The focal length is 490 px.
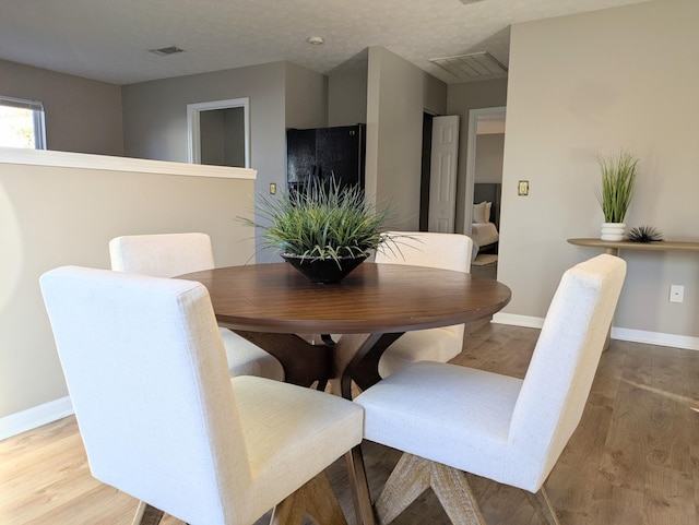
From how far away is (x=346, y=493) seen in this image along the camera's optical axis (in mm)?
1644

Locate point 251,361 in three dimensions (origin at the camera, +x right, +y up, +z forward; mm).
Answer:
(-341, -346, 1693)

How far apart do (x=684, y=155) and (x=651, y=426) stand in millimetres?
2050

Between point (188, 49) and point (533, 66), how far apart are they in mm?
3165

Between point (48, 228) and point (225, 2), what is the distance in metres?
2.26

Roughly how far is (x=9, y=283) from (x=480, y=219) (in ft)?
25.7

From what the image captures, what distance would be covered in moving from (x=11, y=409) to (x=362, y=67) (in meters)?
4.34

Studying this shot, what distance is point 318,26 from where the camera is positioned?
3.93 meters

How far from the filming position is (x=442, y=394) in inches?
49.7

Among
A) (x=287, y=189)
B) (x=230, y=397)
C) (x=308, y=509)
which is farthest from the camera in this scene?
(x=287, y=189)

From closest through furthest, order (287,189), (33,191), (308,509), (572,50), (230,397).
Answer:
(230,397)
(308,509)
(33,191)
(572,50)
(287,189)

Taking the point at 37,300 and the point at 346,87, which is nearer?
the point at 37,300

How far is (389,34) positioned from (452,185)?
6.75ft

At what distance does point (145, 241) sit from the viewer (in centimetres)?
189

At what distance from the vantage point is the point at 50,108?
5.71 meters

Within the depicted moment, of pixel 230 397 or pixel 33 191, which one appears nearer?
pixel 230 397

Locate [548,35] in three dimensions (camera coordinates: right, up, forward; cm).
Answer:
(149, 170, 363)

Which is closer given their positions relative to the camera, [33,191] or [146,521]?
[146,521]

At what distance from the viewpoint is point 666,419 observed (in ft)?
7.31

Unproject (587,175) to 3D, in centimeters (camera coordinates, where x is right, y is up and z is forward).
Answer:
(176, 65, 361)

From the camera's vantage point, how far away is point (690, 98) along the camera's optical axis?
324 centimetres

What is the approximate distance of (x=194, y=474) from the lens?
87 centimetres

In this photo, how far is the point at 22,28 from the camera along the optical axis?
13.9 feet
